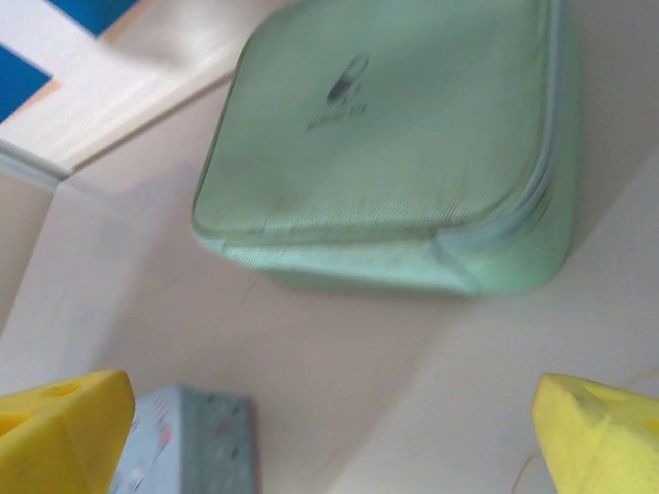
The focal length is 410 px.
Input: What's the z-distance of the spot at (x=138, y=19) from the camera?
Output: Approximately 0.518 m.
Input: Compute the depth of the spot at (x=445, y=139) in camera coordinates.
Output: The spot at (x=445, y=139) sits about 0.205 m away.
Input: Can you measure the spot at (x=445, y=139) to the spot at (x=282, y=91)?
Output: Somewhere around 0.158 m.
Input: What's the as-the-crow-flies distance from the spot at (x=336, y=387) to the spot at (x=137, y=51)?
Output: ~0.540 m
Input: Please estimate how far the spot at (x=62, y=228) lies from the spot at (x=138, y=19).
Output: Best guess: 0.408 m.
